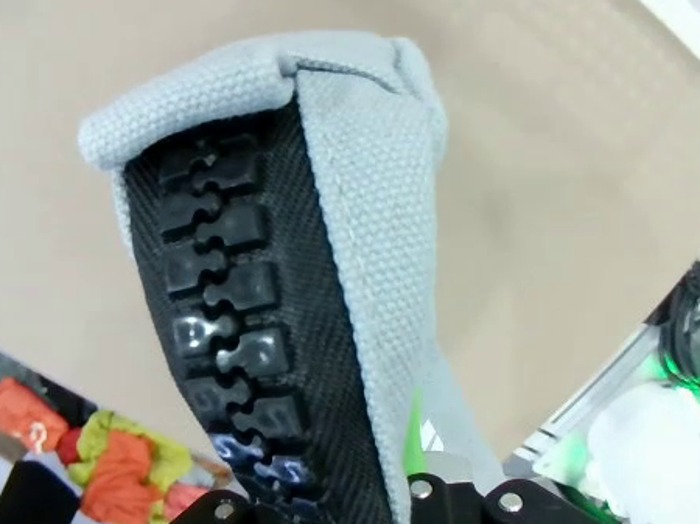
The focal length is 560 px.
Q1. Tell me how far into the scene point (196, 282) sits, measured from the camera.
A1. roughly 2.5 inches

Q2. Could you estimate how far point (215, 285) is from the camera?
A2. roughly 2.6 inches

Q3. how far apart point (212, 378) and point (42, 13)
A3. roughly 11.8 inches

Q4. Let me know how far beyond point (360, 387) point (526, 47) sits along the viewing direction.
A4. roughly 8.4 inches

Q5. what depth is point (212, 378) at
A5. roughly 2.6 inches

